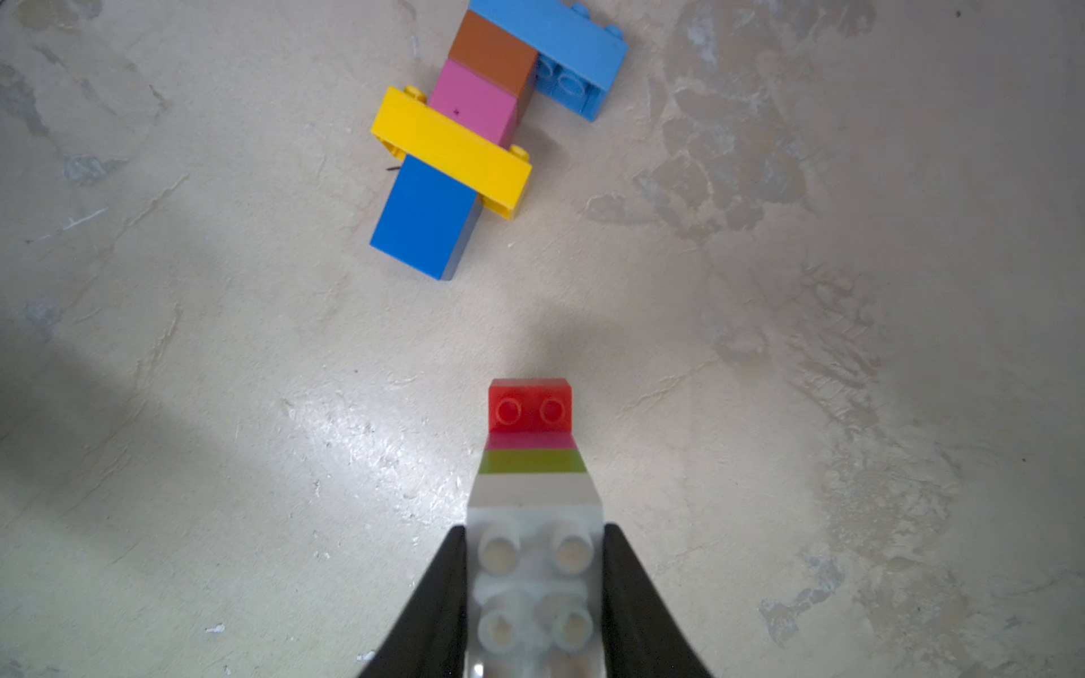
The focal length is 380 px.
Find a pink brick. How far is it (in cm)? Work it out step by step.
Position in the image: (469, 97)
Opposite edges: (464, 126), (489, 82)
Apparent span = sqrt((489 - 464)^2 + (126 - 82)^2) = 51 px
Physical span: about 1.9 cm
Distance = focal length * physical span / apparent span = 380 * 1.9 / 51 = 14.2 cm
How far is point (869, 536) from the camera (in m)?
0.228
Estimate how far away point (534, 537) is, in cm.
8.7
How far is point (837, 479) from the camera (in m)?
0.222
